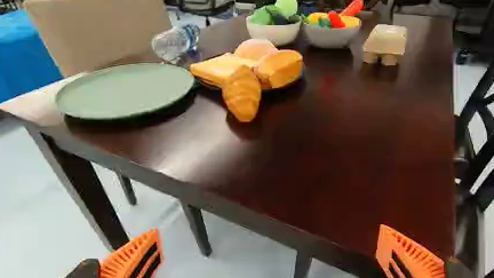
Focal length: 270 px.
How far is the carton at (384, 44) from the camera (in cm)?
60.6
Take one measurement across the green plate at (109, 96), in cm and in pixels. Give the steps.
Physical size ~ 25.2 cm
Endpoints: (57, 105), (195, 82)
Size in pixels = sqrt((195 - 57)**2 + (105 - 82)**2) = 140 px
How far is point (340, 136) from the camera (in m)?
0.426
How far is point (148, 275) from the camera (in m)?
0.161
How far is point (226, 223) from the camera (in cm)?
119.6
